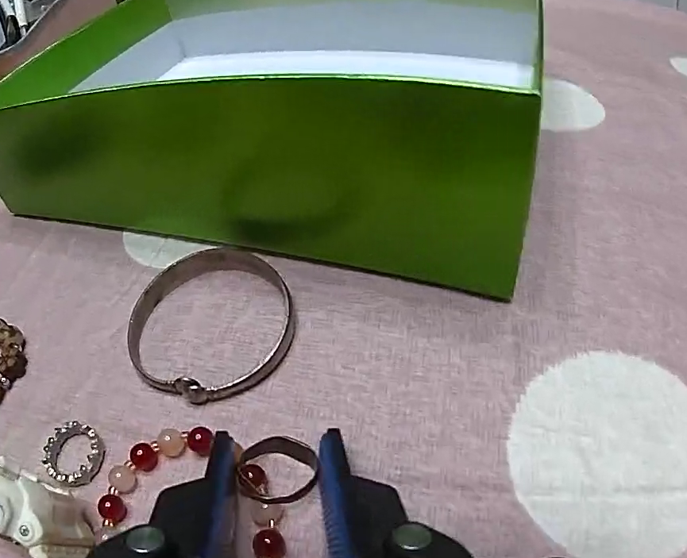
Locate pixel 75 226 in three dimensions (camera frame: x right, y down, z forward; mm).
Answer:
(-135, -29, 222)

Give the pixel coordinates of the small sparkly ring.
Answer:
(74, 451)

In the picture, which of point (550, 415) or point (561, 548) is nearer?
point (561, 548)

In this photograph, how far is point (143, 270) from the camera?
19.1 centimetres

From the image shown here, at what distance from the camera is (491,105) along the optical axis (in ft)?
0.36

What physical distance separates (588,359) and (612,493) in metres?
0.04

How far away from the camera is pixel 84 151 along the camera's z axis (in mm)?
175

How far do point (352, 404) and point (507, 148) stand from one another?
3.26 inches

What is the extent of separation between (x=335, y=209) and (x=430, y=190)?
0.03m

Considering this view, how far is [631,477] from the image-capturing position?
0.11 metres

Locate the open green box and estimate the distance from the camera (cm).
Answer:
[287, 156], 14.5 cm

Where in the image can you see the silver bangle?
(213, 328)

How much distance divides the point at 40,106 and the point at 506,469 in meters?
0.21

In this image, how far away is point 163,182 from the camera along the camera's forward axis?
17.4 centimetres

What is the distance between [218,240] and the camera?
191 mm

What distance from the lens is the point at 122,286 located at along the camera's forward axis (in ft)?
0.61

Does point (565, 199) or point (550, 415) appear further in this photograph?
point (565, 199)

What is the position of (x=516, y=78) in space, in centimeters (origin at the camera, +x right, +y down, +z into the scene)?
(10.7, -12.1, 26.6)

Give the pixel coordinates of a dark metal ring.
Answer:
(278, 467)

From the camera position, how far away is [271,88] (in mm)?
127
